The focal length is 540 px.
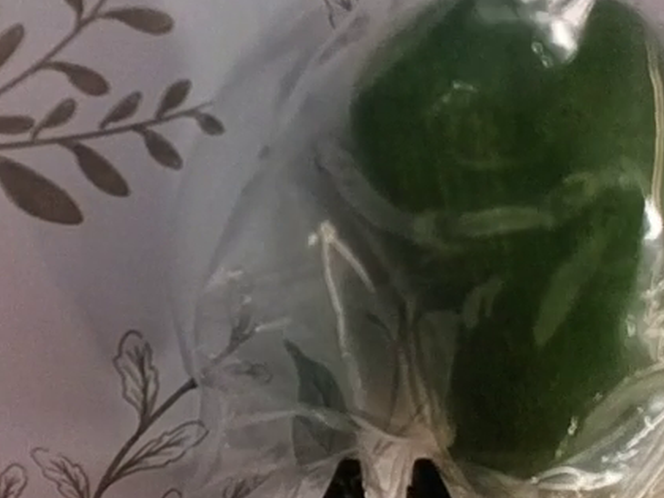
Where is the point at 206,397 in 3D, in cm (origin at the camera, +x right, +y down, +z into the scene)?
(-2.1, 2.5, 8.6)

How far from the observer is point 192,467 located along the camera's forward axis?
89 millimetres

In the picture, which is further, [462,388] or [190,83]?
[462,388]

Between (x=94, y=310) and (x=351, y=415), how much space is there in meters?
0.050

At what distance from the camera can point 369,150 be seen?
8.4cm

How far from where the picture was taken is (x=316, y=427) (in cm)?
9.8

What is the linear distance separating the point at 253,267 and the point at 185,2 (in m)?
0.041

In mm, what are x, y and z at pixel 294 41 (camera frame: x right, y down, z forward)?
(-6, -30, 75)

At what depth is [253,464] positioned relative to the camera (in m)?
0.094

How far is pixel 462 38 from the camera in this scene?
84mm

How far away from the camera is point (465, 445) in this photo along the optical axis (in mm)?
100

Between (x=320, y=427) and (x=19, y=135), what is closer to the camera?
(x=19, y=135)

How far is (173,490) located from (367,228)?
0.192ft

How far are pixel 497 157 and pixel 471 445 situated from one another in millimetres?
57

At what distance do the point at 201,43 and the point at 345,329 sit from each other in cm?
5.2

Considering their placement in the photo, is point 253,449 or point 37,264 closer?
point 37,264

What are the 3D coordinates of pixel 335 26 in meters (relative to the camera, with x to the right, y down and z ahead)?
(0.000, -0.034, 0.077)

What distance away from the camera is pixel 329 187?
0.278 ft

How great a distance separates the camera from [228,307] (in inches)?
3.28

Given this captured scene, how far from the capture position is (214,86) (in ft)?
0.237

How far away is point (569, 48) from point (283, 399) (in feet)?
0.280
